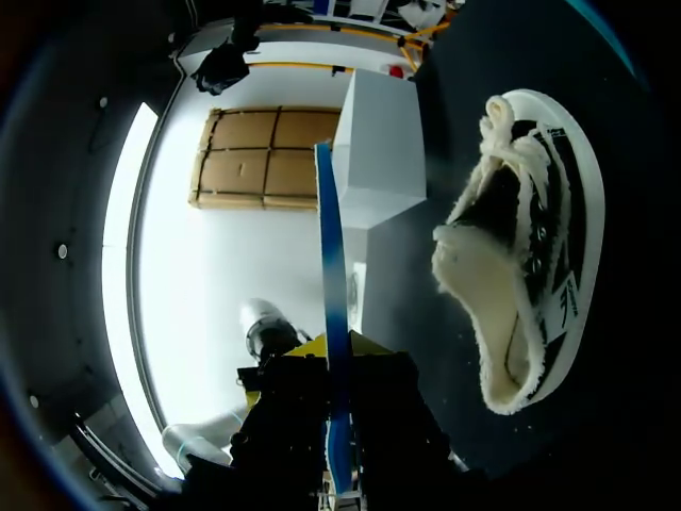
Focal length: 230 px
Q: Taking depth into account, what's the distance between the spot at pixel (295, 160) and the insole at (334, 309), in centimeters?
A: around 150.8 centimeters
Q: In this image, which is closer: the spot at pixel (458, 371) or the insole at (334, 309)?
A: the insole at (334, 309)
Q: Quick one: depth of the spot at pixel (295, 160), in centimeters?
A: around 141.4 centimeters
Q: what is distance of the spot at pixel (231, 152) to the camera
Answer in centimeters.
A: around 138.5 centimeters
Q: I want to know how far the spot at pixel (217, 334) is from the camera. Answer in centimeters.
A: around 142.2 centimeters
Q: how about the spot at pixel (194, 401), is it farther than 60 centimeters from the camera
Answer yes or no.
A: yes
